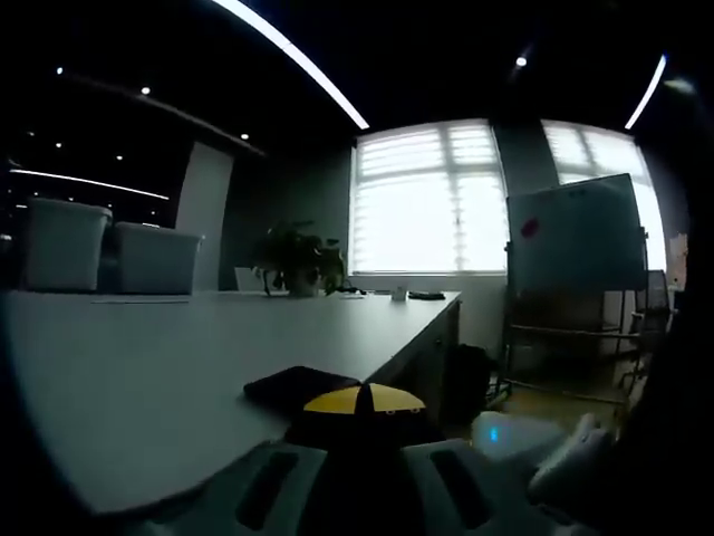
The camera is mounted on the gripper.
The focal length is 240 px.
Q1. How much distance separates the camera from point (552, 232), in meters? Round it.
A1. 1.0 m

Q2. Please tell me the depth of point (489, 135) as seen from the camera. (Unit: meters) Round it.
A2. 1.8 m

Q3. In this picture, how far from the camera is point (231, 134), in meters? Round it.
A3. 2.5 m

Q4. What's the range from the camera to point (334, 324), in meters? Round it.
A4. 0.4 m

